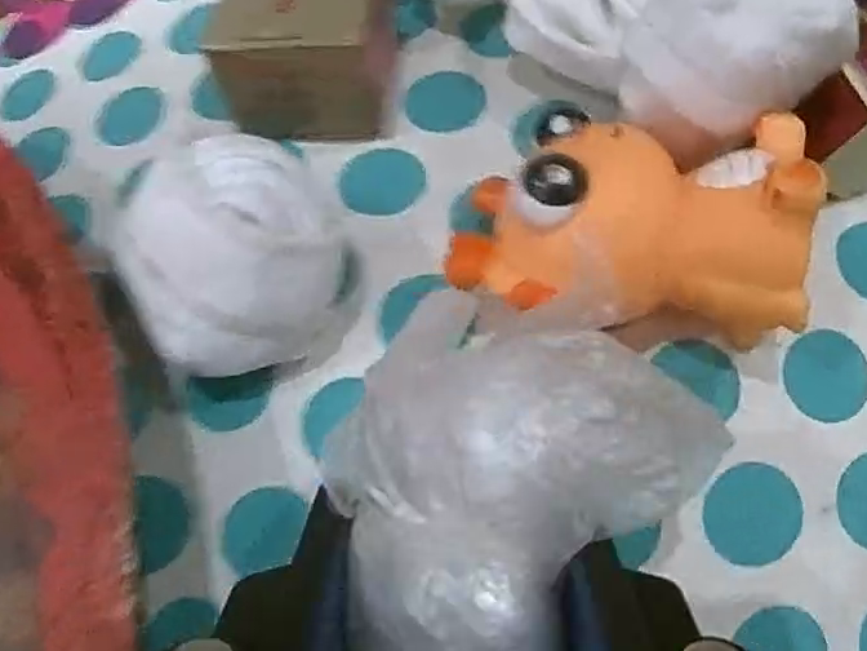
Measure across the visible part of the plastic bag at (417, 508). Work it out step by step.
True size ≈ 3.9 cm
Edge pixels: (326, 447), (557, 603)
Size in the image = sqrt((557 - 326)^2 + (603 - 447)^2) = 279 px
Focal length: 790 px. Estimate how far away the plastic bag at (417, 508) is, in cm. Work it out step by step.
Distance = focal length * true size / size in the image = 790 * 3.9 / 279 = 11.0 cm
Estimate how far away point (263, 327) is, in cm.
17.0
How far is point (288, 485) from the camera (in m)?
0.180
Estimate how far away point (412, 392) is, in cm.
10.6
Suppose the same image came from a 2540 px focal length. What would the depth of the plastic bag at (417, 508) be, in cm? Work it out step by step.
Distance = focal length * true size / size in the image = 2540 * 3.9 / 279 = 35.5 cm
